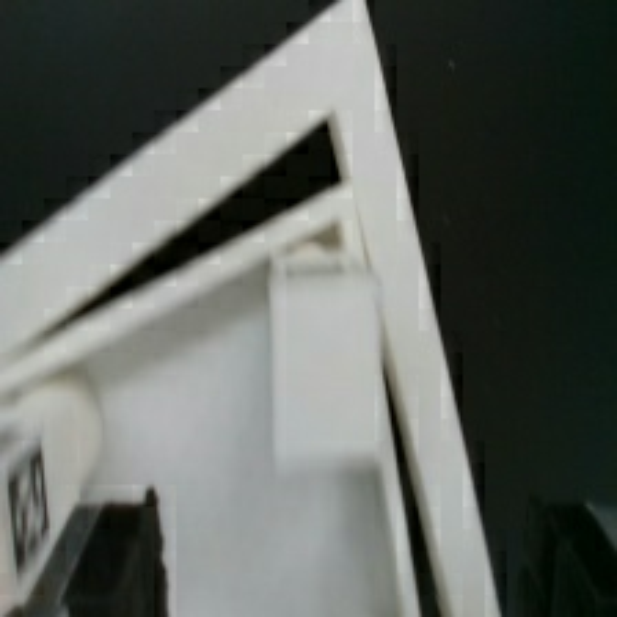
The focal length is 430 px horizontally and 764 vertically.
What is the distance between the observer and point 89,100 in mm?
192

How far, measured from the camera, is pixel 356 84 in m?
0.172

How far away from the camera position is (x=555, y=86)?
210mm

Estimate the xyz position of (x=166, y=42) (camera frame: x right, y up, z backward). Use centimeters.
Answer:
(-6.5, 6.5, -19.3)

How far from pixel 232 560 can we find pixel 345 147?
125 mm

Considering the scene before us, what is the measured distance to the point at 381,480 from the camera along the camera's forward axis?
20.2 centimetres

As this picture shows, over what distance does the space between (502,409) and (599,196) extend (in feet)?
0.248

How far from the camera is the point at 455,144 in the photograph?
0.682 ft

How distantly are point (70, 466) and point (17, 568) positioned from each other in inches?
1.45

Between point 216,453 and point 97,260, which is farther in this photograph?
point 216,453

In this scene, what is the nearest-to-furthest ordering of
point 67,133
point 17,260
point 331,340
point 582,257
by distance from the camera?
1. point 331,340
2. point 17,260
3. point 67,133
4. point 582,257

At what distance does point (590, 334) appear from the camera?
223mm

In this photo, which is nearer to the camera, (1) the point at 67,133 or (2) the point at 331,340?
(2) the point at 331,340

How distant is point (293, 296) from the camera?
11.5cm

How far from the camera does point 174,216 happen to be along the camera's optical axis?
171 mm

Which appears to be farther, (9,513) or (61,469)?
(61,469)

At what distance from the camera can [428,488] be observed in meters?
0.192

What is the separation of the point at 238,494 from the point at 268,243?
0.249 ft

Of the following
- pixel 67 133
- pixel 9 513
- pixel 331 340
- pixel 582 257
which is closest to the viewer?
pixel 331 340

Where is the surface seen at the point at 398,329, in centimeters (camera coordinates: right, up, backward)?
(3.6, -0.6, -18.3)

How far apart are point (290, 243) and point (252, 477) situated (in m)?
0.073

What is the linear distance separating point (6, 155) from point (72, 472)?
0.277ft

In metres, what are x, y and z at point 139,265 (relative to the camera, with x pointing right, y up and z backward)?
(-0.077, 0.009, -0.194)
